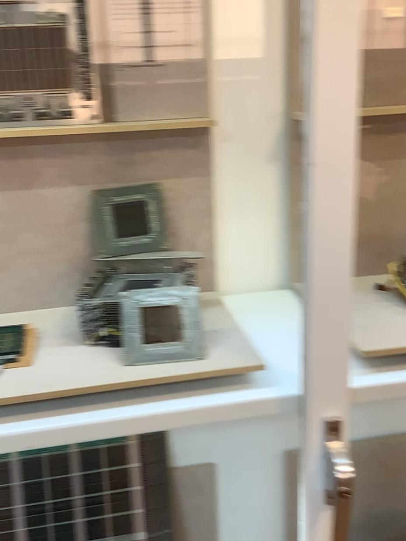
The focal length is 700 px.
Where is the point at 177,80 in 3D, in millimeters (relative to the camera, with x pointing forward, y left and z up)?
(891, 33, 245)

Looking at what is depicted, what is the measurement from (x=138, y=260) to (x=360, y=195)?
0.39 meters

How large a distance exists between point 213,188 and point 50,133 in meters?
0.31

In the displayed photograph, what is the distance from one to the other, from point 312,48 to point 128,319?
429 mm

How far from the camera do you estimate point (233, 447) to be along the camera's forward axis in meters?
1.33

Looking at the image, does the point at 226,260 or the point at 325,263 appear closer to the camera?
the point at 325,263

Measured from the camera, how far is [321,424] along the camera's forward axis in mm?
859

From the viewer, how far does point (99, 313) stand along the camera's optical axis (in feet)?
3.27

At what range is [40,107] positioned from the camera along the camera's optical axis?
90 centimetres

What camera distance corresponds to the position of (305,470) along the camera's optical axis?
2.94 ft

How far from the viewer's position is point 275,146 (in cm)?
115

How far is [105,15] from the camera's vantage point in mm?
1015

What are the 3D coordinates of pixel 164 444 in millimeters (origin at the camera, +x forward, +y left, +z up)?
(1292, 70, -315)

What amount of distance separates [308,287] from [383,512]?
832mm

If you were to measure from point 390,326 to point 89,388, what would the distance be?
1.40 ft

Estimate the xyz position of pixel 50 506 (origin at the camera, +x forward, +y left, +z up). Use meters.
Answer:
(1.24, 0.26, -0.41)

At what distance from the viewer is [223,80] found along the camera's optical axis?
3.62 ft

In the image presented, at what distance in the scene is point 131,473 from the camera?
1262 millimetres

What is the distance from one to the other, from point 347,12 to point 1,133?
0.43 metres
